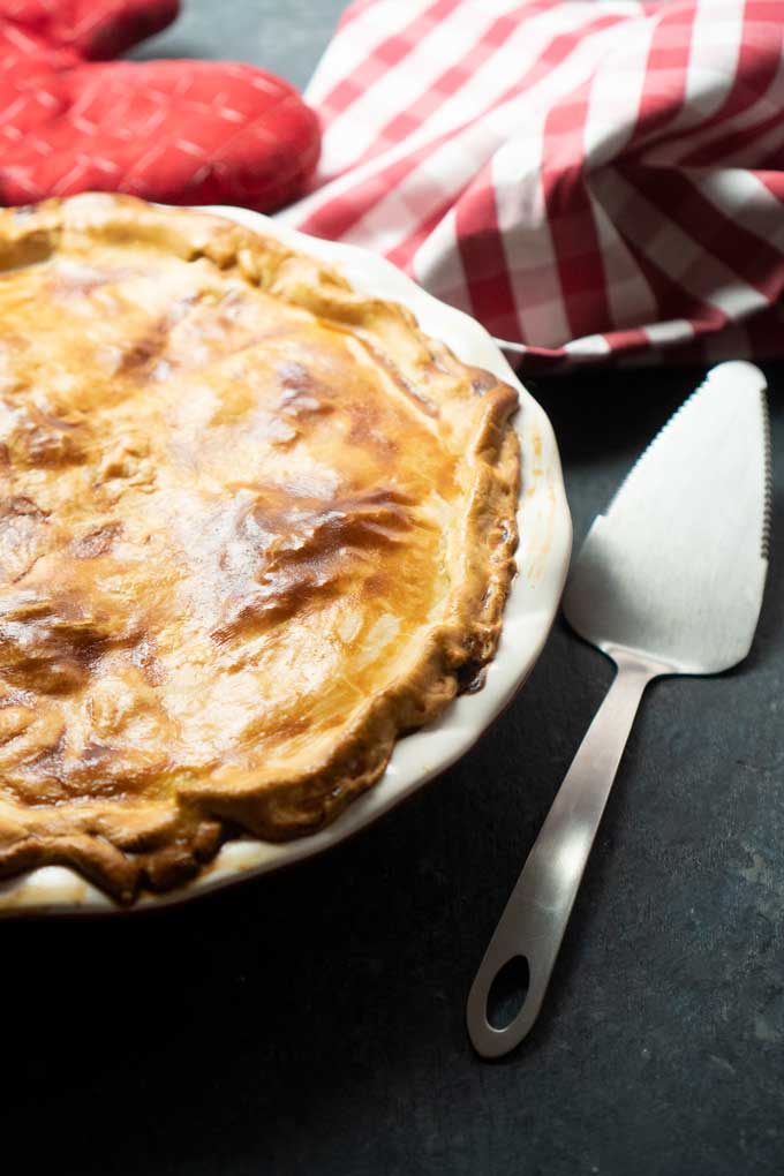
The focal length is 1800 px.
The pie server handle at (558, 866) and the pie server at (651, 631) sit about 3.4 inches from each other.
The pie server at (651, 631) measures 2.0 inches across.
